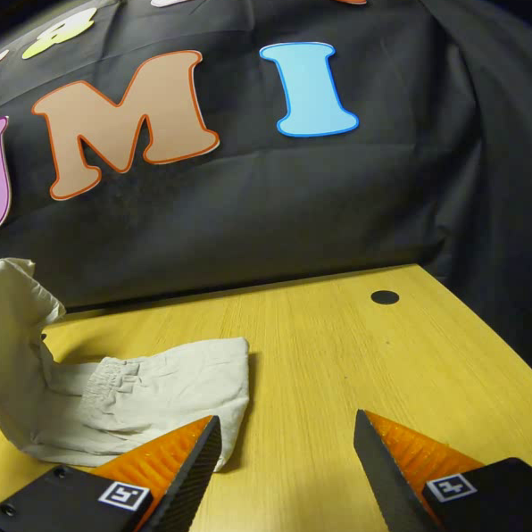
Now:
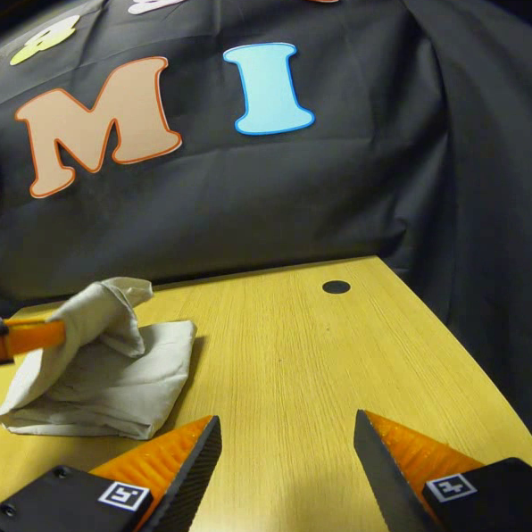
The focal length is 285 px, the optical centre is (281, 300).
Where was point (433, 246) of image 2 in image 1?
[469, 254]
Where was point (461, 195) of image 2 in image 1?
[495, 203]
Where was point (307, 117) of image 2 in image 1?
[351, 120]
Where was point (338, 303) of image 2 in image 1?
[391, 314]
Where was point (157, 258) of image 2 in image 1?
[192, 266]
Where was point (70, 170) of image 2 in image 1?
[95, 170]
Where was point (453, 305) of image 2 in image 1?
[485, 312]
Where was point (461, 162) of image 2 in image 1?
[495, 170]
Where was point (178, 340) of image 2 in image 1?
[232, 359]
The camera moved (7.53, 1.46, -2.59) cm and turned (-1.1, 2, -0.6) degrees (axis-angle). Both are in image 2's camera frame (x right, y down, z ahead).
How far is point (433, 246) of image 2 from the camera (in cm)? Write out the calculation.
Same point in image 1: (469, 254)
Lens distortion: too large to triangulate
Estimated depth ≈ 68.3 cm
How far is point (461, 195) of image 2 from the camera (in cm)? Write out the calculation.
Same point in image 1: (495, 203)
Lens distortion: too large to triangulate
Estimated depth ≈ 60.3 cm
